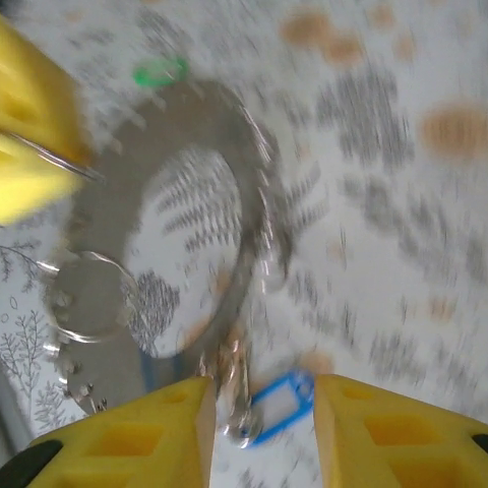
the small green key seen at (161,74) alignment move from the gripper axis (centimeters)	left by 8.2, up by 6.0
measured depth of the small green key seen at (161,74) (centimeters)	33.0
